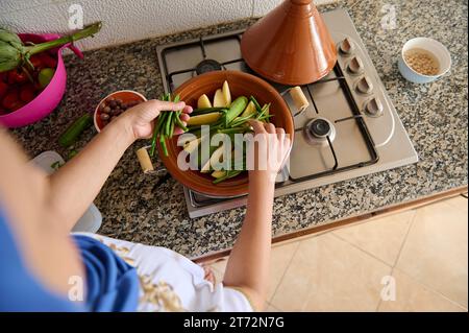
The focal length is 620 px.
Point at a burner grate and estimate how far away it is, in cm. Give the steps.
Pixel: (328, 138)
Edge pixels: (337, 64), (343, 170)
Size in pixels = sqrt((343 - 337)^2 + (170 - 64)^2) = 106 px
Physical size: about 22.8 cm
Depth = focal length * physical size / size in pixels = 620 * 22.8 / 106 = 133.4 cm
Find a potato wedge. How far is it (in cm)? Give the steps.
Pixel: (203, 119)
Edge pixels: (188, 123), (221, 114)
Size in pixels = sqrt((221 - 188)^2 + (123 - 114)^2) = 34 px
Physical size: about 7.1 cm
Depth = focal length * physical size / size in pixels = 620 * 7.1 / 34 = 129.5 cm
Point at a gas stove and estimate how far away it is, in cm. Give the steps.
Pixel: (322, 126)
Edge pixels: (159, 68), (412, 145)
Size in pixels = sqrt((412 - 159)^2 + (145 - 68)^2) = 264 px
Physical size: about 56.7 cm
Depth = focal length * physical size / size in pixels = 620 * 56.7 / 264 = 133.2 cm
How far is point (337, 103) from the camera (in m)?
1.35
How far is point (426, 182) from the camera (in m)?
1.30
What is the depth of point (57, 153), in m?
1.30
